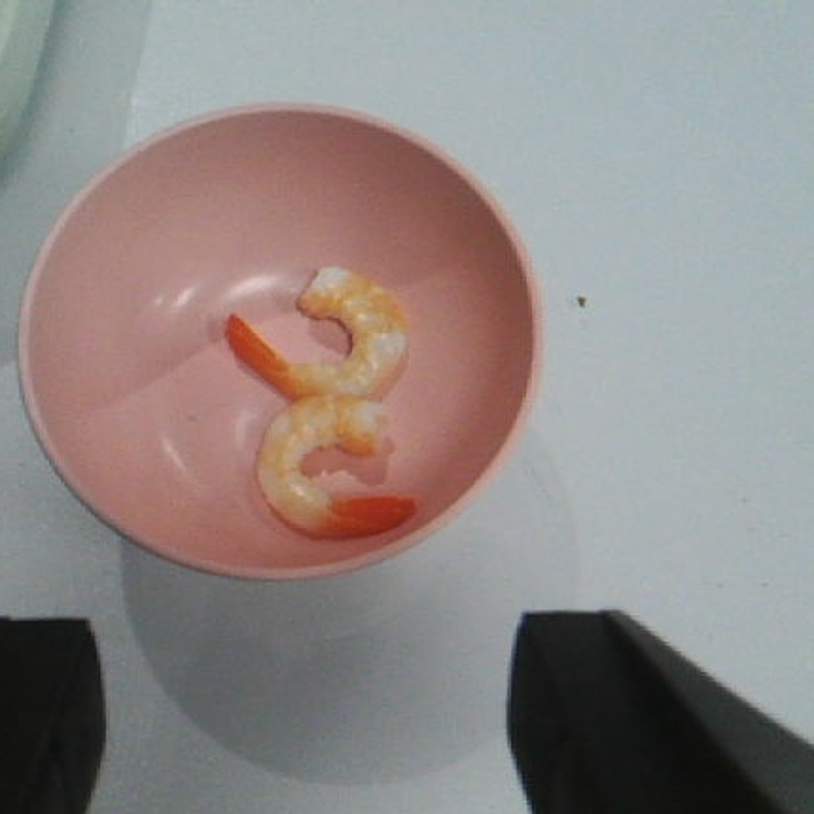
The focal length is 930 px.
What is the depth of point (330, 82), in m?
0.339
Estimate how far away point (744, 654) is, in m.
0.266
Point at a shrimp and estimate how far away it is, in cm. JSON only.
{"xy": [322, 421], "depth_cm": 27.5}
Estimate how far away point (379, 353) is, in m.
0.284
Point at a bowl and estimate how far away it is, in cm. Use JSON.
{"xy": [212, 218], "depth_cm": 28.1}
